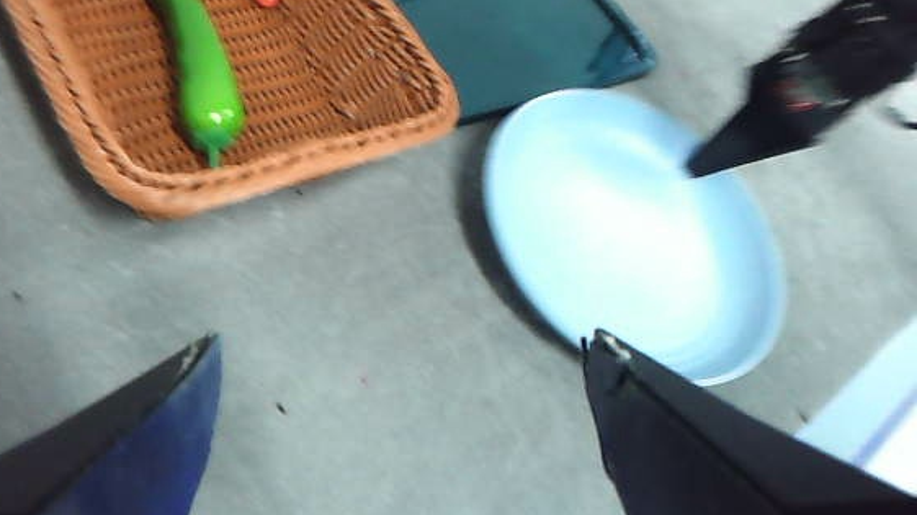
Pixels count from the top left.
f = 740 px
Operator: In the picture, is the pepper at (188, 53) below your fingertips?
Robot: No.
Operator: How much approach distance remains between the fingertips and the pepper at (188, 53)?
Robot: 26.7 cm.
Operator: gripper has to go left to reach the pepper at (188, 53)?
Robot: Yes.
